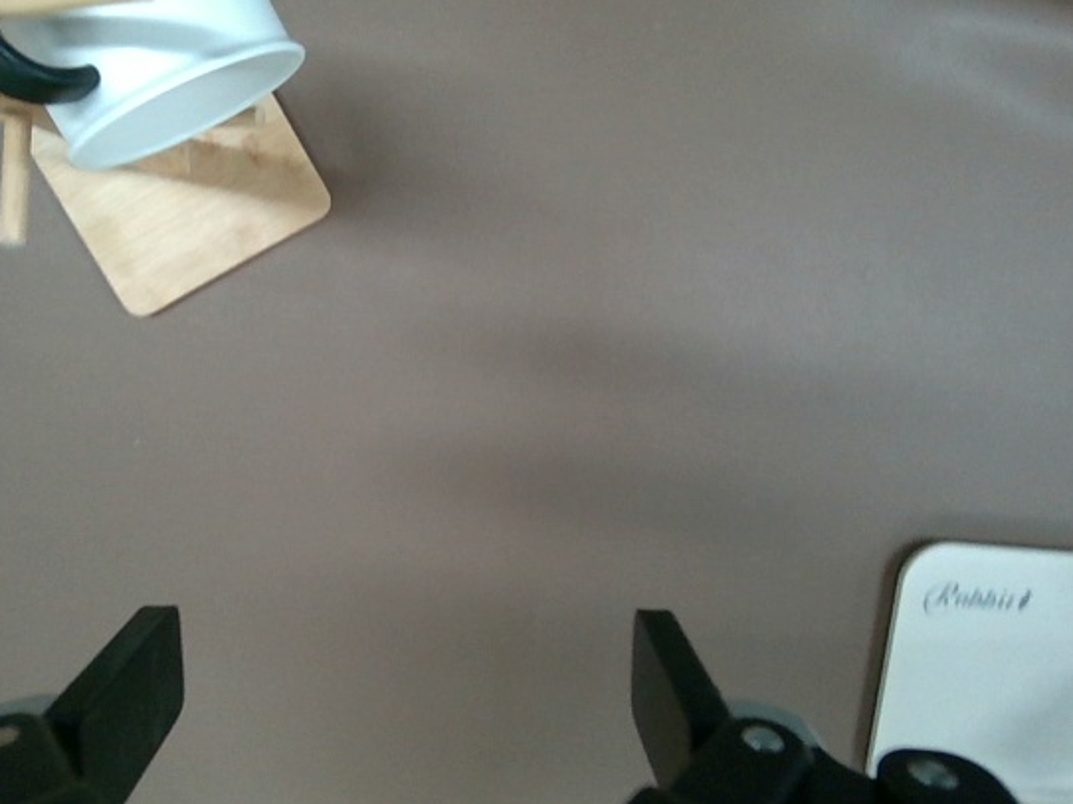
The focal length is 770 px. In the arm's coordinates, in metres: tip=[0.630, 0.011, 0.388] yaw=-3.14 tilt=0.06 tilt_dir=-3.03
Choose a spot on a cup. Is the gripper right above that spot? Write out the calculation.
Cup: at (165, 26)
Going straight down, the gripper lands at: (410, 405)
Error right in the image ~ -0.070 m
Error up in the image ~ 0.159 m
Image right, in the arm's axes = (cos(yaw), sin(yaw)) = (cos(-3.14), sin(-3.14)) = (-1.000, -0.002)
Image up, in the arm's axes = (-sin(yaw), cos(yaw)) = (0.002, -1.000)
Move = error right * image right + error up * image up = -0.070 * (-1.000, -0.002) + 0.159 * (0.002, -1.000) = (0.070, -0.159) m
Goal = tip + move = (0.630, 0.011) + (0.070, -0.159) = (0.700, -0.148) m
Distance to move = sqrt(0.070**2 + (-0.159)**2) = 0.174 m
Lined up (within 0.02 m)? 0.174 >= 0.02, so no
